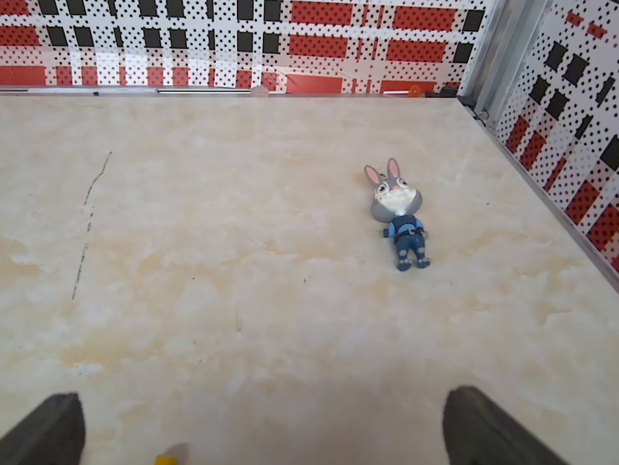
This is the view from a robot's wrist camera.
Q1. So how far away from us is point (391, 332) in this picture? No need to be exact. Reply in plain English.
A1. Along the camera's viewing axis, point (391, 332) is 9 inches out.

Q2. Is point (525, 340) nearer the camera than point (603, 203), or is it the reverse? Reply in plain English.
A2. Between point (603, 203) and point (525, 340), the nearer to the camera turns out to be point (525, 340).

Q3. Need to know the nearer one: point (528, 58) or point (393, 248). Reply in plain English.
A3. Weighing point (528, 58) against point (393, 248) for camera distance, the nearer is point (393, 248).

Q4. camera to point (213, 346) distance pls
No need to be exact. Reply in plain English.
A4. From the look of it, point (213, 346) is 9 inches from the camera.

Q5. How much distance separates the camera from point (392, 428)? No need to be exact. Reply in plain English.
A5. The distance between the lens and point (392, 428) is 8 inches.

